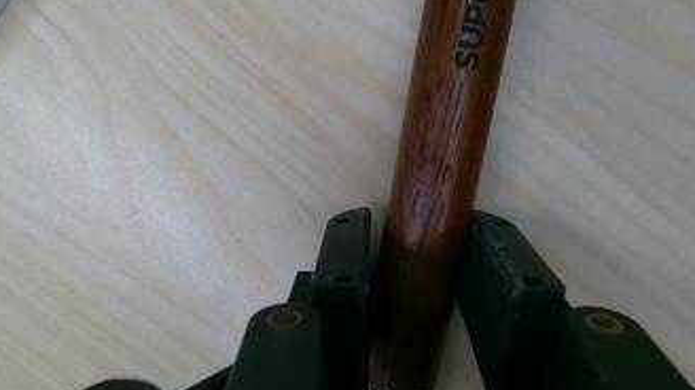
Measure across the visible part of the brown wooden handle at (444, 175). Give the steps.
True size ≈ 1.5 cm
Endpoints: (397, 165), (478, 182)
Apparent size = sqrt((478 - 397)^2 + (182 - 165)^2) = 83 px
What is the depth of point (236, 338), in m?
0.116
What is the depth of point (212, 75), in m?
0.109
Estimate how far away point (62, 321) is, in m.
0.117
